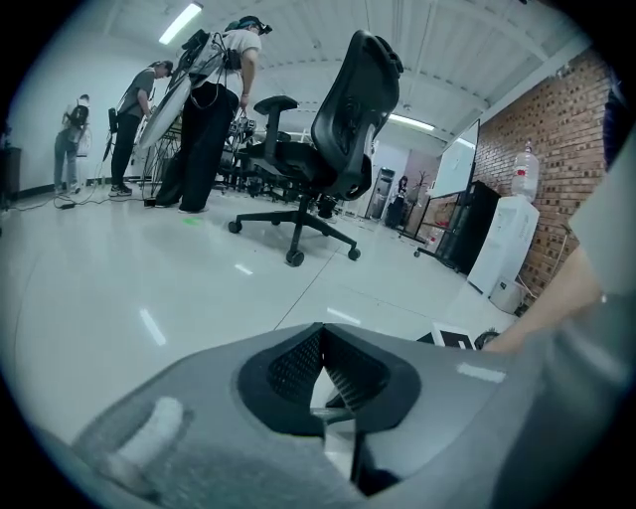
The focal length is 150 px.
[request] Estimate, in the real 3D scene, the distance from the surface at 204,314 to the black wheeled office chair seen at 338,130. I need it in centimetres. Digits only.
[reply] 72.5
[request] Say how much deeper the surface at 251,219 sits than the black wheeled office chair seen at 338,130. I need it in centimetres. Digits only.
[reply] 23.3
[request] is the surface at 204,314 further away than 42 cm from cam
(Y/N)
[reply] N
